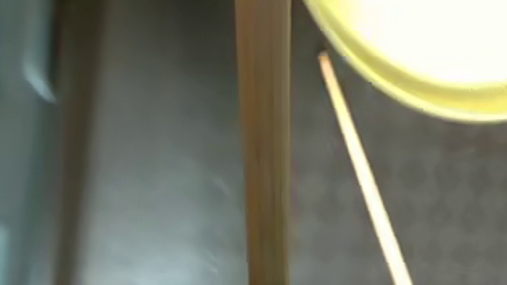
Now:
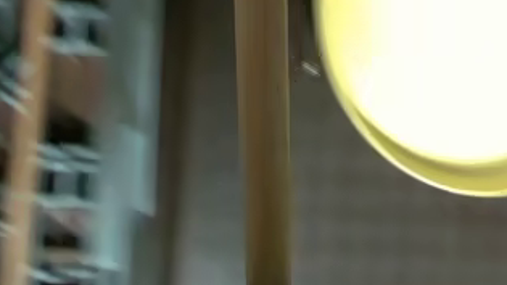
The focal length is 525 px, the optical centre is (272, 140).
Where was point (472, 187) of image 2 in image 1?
[464, 111]
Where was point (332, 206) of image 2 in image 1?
[291, 119]
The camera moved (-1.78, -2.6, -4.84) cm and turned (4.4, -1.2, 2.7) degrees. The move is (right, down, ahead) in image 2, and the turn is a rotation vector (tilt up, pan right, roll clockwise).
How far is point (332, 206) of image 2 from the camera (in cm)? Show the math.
Match in image 1: (291, 119)
Lens distortion: small
With the camera's turn undone = (291, 119) rotated by (-4.4, 1.2, -2.7) degrees = (302, 158)
Parallax in y = 158 − 206 = -48 px
Pixels from centre = 158 − 140 = 18 px
Depth = (focal length × move down − pixels from centre × move ahead) ÷ parallax = (525 × (-2.6) − 18 × (-4.84)) ÷ (-48) = (-1365 − (-87.12)) ÷ (-48) = -1277.88 ÷ (-48) = 26.6 cm
